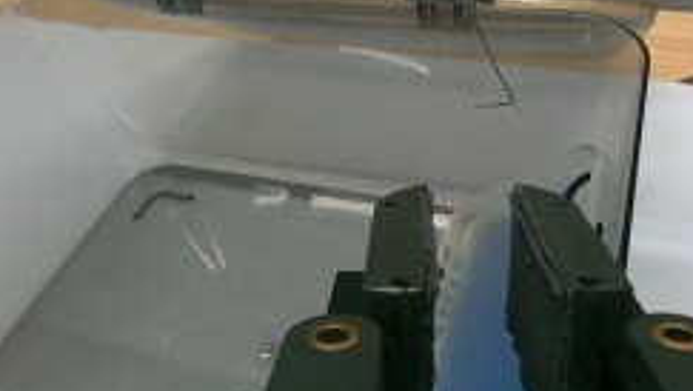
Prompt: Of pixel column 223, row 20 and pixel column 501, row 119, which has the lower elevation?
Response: Pixel column 501, row 119 is lower.

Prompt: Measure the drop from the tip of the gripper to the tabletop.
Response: The drop is 4.6 in.

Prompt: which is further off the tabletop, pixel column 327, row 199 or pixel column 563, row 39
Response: It's pixel column 563, row 39.

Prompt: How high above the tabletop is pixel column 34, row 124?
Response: Its height is 2.3 in.

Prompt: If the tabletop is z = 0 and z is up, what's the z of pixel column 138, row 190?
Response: It's 0.0 in up.

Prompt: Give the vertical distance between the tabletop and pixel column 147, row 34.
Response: It's 3.0 in up.

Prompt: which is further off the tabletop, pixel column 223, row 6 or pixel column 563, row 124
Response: Pixel column 223, row 6 is higher.

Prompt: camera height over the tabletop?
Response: The camera is at 8.1 in.

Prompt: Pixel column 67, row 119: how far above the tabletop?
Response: It's 1.9 in up.

